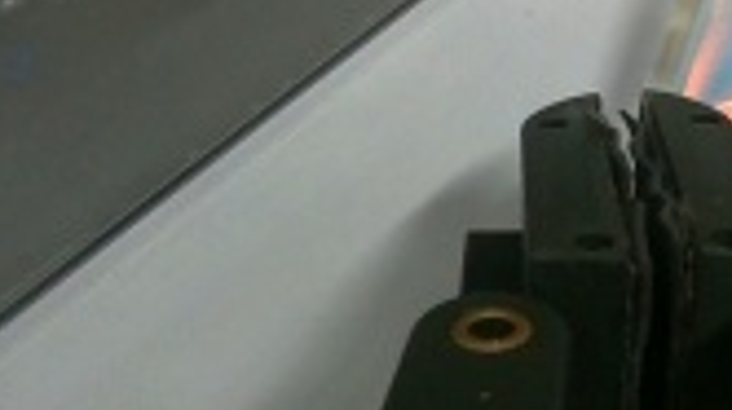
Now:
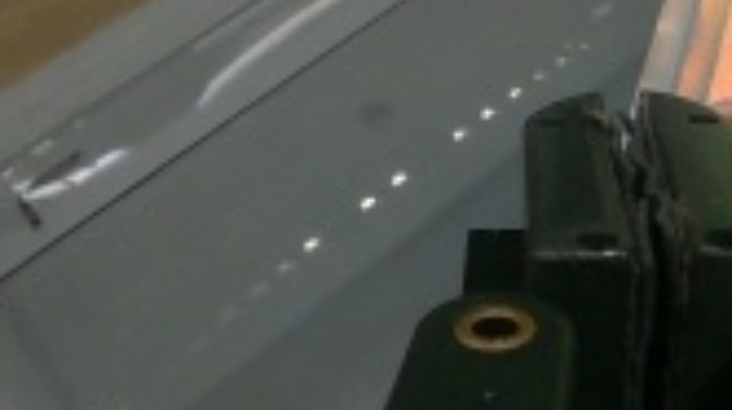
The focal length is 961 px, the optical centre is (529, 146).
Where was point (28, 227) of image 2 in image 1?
out of view
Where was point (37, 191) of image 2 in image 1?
out of view
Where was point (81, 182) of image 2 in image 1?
out of view
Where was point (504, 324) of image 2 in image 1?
on the gripper
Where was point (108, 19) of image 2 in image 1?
out of view
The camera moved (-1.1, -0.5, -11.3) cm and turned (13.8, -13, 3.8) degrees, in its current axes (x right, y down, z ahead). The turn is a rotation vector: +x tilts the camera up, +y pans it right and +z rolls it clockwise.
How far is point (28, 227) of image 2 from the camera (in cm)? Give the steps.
In image 1: out of view, so can't triangulate
Depth: about 28.1 cm
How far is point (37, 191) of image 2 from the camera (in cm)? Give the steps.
In image 1: out of view, so can't triangulate
Depth: about 29.0 cm
